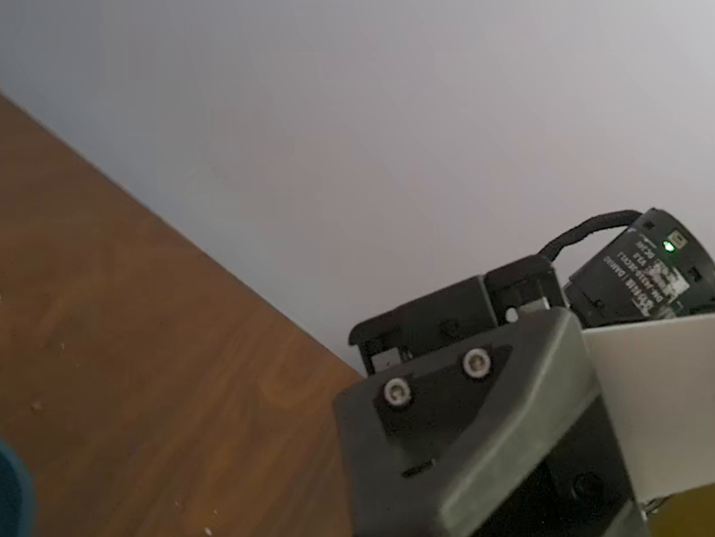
Input: Of the two, the point at [579, 393] and the point at [28, 535], which is closest to the camera? Tell me briefly.
Output: The point at [579, 393] is the nearer one.
Input: What's the camera depth reading for the point at [163, 321]? Tell me briefly.
Output: Depth: 57.0 centimeters.
Input: What is the depth value of the point at [488, 168]? Tell me briefly.
Output: 61.1 centimeters or so.
Input: Is the point at [601, 99] in front of the point at [76, 76], as seen from the camera? (Y/N)
Output: Y.
Input: depth of the point at [273, 69]
Tell me briefly.
Output: The point at [273, 69] sits about 64.5 centimeters away.
Input: In three-dimensional space, how far apart are the point at [273, 69] and the point at [163, 321]? Tell me briefly.
Output: roughly 25.8 centimeters
Input: The point at [28, 535] from the point at [579, 393], distance? Tell me briefly.
Output: Best guess: 27.2 centimeters.
